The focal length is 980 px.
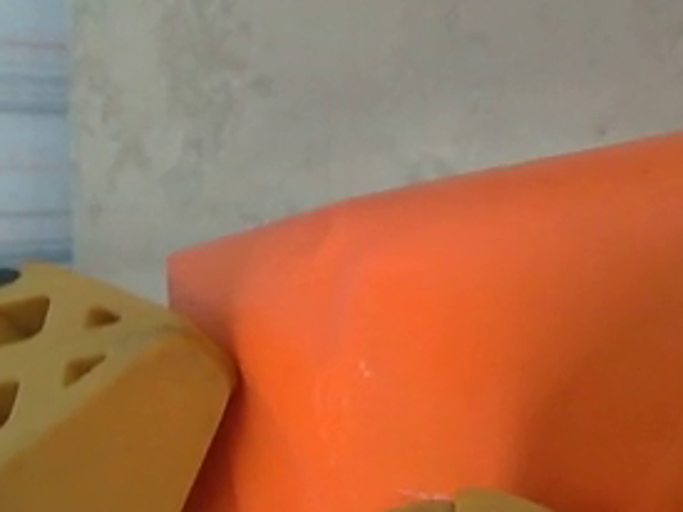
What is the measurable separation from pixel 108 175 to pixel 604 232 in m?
0.574

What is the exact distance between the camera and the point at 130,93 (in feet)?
1.933

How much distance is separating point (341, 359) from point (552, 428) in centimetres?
3.8

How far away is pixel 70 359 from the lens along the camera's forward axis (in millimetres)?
143

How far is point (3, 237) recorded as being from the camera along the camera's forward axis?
70.3cm

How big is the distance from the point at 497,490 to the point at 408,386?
0.016 m

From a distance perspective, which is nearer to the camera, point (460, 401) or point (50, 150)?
point (460, 401)

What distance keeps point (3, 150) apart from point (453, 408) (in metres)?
0.655

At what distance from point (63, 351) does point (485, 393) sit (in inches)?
2.91

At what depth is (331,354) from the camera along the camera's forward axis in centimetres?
12.0

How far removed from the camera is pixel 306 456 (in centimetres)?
12.5

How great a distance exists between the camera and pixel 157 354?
141 mm

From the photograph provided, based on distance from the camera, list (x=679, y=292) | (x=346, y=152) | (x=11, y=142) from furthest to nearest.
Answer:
(x=11, y=142) → (x=346, y=152) → (x=679, y=292)

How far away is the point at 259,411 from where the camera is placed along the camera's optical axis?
0.461 feet

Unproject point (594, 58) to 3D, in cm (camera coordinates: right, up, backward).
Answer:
(7.5, 5.8, -28.0)

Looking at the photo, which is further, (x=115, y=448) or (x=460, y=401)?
(x=115, y=448)

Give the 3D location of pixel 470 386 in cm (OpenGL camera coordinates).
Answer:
(1.3, -1.3, -9.5)

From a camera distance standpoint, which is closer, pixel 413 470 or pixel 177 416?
pixel 413 470

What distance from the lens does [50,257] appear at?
72.0cm

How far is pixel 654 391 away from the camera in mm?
75

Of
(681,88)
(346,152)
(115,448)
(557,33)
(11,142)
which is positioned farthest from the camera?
(11,142)

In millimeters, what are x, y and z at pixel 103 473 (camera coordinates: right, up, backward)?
(-31, -29, -137)
